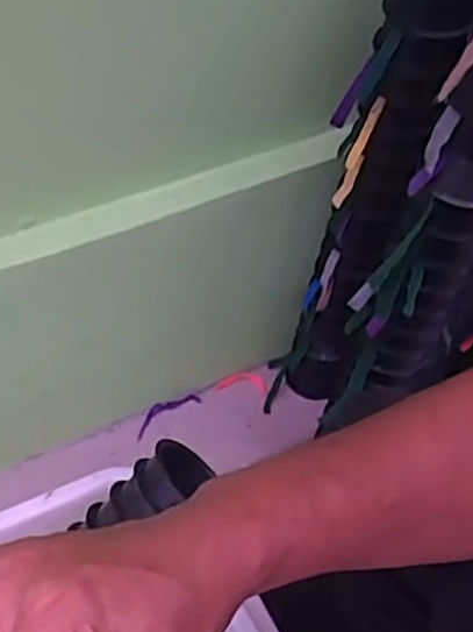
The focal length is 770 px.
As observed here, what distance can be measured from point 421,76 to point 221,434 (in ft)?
1.648

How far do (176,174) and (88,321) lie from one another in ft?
0.610

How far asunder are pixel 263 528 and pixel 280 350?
30.22 inches

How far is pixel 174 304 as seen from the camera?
2.955 feet

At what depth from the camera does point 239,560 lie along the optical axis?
0.956 ft

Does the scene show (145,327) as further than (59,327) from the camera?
Yes

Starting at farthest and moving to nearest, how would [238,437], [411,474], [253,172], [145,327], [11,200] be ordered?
1. [238,437]
2. [145,327]
3. [253,172]
4. [11,200]
5. [411,474]

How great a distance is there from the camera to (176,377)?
101.0cm

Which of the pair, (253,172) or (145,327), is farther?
(145,327)

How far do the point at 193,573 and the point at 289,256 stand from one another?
679mm

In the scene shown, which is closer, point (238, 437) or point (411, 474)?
point (411, 474)

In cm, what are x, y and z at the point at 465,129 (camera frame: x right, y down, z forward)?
(15.6, -12.4, 57.1)

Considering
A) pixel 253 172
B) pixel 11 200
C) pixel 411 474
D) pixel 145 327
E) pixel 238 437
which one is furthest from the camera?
pixel 238 437

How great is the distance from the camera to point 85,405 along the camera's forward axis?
94.3cm

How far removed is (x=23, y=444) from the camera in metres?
0.927

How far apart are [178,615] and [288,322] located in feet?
2.580

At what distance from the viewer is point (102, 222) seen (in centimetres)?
74.2

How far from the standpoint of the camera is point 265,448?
3.283 feet

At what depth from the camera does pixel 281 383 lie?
1050mm

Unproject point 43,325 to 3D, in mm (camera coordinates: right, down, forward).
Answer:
(-202, 12, 795)

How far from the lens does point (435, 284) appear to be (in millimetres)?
673

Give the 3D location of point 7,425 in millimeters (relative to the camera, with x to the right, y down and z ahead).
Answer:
(-274, 131, 892)

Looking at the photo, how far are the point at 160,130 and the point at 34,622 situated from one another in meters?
0.577
